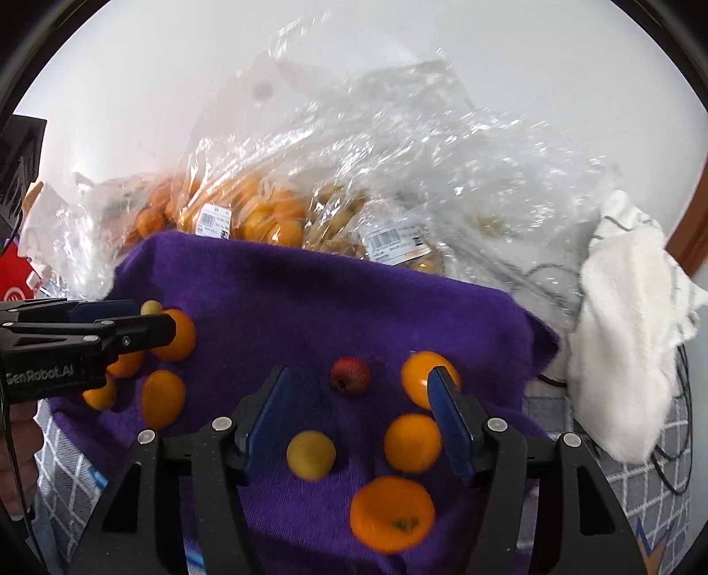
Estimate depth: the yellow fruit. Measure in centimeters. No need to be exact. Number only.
12
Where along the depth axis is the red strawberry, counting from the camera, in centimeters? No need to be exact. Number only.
16
